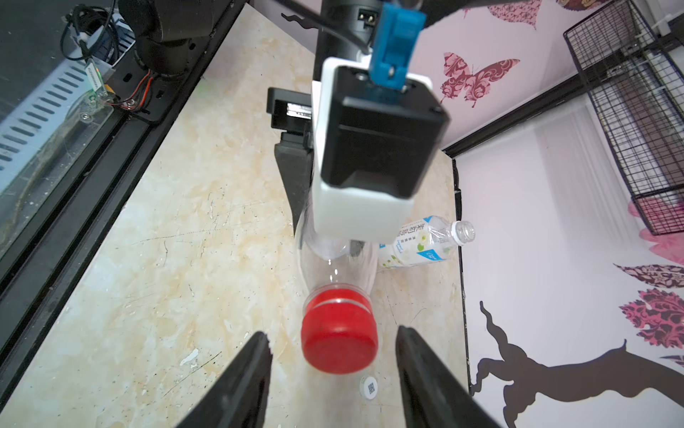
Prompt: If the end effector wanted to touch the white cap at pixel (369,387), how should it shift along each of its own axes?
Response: right by 5.8 cm; down by 34.4 cm; forward by 16.9 cm

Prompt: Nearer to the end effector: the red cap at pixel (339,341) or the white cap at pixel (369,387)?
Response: the red cap

